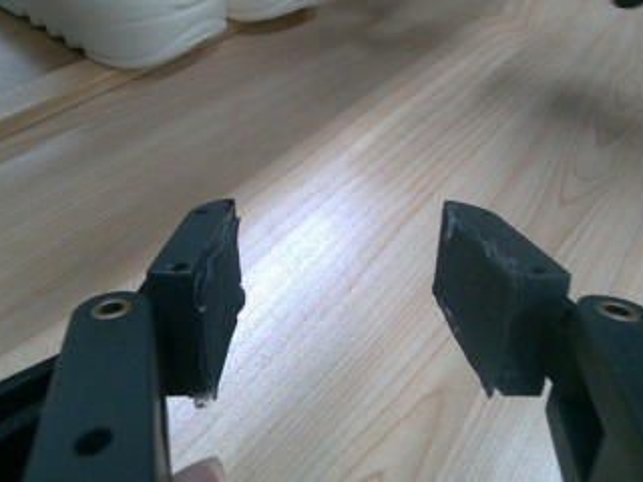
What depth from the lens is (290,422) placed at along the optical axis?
0.157 meters

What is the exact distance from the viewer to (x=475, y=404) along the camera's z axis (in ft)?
0.567

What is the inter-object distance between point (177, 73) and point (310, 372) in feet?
0.637

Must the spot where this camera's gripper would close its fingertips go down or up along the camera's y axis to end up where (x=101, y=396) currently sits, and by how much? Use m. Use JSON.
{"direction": "down", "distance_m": 0.025}

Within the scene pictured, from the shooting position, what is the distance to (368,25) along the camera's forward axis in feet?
1.065

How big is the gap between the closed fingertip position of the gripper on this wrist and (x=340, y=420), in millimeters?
89

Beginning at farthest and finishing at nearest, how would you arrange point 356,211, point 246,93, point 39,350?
point 246,93 > point 356,211 > point 39,350

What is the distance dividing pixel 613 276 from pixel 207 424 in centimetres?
20.6

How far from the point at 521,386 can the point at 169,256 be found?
0.071 meters

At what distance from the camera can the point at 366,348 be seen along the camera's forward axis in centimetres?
17.8

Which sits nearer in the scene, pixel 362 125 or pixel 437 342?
pixel 437 342

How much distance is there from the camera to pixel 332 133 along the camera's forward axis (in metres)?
0.250

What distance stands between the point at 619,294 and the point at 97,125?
27.8 centimetres

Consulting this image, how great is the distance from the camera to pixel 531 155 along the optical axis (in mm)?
267

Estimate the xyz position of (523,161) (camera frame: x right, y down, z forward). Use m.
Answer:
(0.121, -0.047, 0.263)

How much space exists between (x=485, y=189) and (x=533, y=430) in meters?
0.126

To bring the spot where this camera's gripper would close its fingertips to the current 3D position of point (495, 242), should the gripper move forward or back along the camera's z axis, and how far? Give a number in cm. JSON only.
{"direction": "back", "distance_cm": 2.0}

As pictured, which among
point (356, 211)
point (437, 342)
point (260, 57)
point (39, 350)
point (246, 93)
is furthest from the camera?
point (260, 57)

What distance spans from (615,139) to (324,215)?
0.216 meters

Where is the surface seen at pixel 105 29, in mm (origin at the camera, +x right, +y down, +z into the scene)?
(-111, -109, 221)

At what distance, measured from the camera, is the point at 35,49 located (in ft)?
0.807

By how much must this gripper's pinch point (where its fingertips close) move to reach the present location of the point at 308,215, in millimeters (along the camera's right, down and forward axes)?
(-9, -8, 105)

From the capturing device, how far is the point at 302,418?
0.520ft

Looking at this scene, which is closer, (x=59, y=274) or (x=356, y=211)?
(x=59, y=274)

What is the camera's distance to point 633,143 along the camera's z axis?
29.2cm

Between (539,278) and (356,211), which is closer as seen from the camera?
(539,278)

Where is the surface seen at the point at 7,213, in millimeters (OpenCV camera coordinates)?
(-138, -12, 187)
